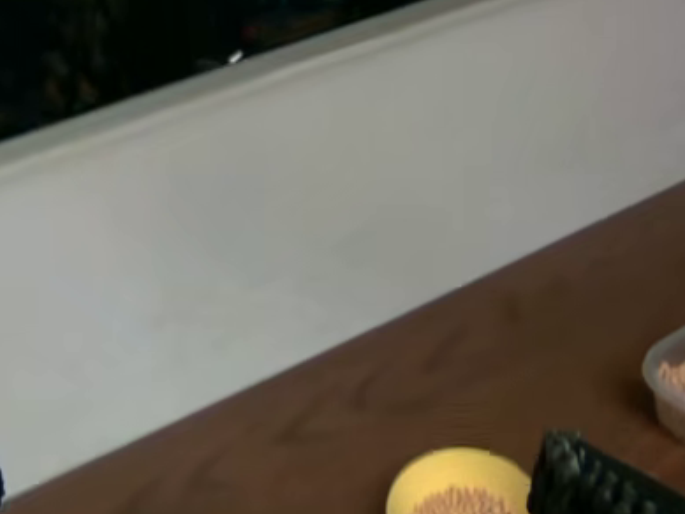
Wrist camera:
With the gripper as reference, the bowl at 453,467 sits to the right.
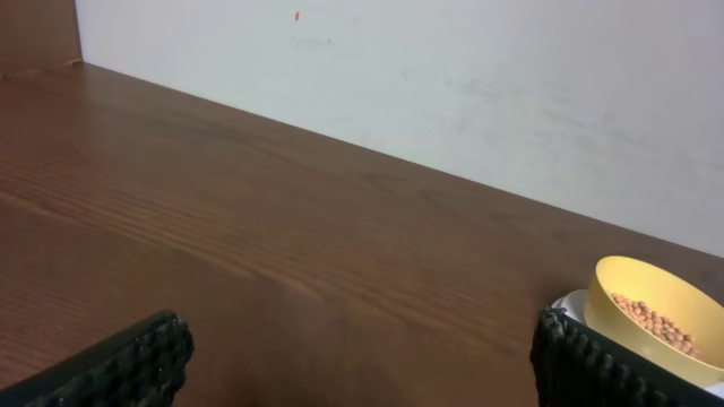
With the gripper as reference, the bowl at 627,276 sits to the right.
